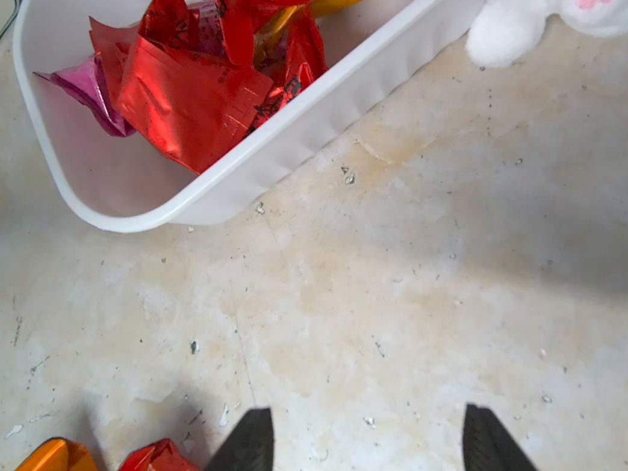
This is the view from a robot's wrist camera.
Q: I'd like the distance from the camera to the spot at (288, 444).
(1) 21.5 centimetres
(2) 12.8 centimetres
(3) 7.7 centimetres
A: 1
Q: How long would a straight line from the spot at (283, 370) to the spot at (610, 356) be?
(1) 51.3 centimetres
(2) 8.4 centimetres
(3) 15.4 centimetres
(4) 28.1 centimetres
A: 3
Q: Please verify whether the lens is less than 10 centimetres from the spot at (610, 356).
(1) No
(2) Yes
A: 1
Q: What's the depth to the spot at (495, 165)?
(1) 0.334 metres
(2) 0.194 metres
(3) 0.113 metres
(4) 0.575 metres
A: 2
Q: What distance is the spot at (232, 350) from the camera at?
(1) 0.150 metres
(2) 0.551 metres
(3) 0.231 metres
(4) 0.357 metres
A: 3
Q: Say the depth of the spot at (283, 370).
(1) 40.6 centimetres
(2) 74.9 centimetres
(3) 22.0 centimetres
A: 3
